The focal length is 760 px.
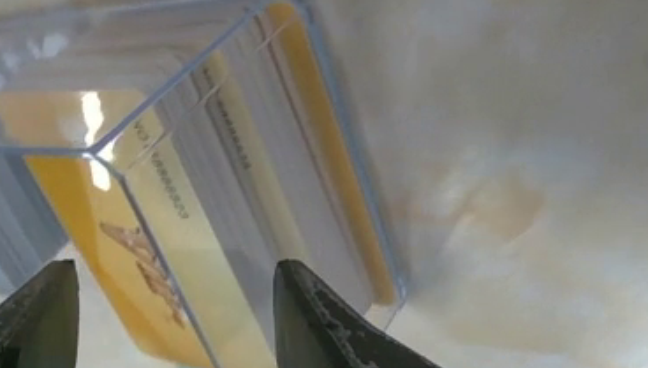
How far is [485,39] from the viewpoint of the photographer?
0.146m

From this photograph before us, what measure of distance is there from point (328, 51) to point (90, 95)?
0.169 ft

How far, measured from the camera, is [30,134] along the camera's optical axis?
0.507ft

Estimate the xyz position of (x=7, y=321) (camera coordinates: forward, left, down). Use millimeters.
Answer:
(101, 44, 19)

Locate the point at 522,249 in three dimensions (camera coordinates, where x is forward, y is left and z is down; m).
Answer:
(0.174, -0.042, 0.014)

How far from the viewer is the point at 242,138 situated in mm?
158

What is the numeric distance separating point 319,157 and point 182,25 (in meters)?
0.044

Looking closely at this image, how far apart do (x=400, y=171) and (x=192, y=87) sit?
0.181ft

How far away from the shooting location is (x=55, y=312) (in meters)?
0.113

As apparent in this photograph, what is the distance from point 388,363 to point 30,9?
0.527ft

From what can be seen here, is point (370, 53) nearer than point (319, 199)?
Yes

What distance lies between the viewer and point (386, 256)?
19.5cm

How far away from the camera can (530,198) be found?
0.538 feet

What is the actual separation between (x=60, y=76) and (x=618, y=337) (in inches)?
5.37

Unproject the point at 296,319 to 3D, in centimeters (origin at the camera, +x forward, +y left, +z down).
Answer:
(12.2, 0.5, 2.1)

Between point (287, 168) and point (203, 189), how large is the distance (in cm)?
2.3

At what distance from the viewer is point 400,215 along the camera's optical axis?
0.610ft

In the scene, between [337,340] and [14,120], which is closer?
[337,340]

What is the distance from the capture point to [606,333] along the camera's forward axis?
178 millimetres

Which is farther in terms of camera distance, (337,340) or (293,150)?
(293,150)

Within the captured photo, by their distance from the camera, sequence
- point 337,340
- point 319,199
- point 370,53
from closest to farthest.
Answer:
1. point 337,340
2. point 370,53
3. point 319,199

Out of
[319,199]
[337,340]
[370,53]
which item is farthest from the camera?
[319,199]

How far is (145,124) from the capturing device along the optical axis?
0.461ft
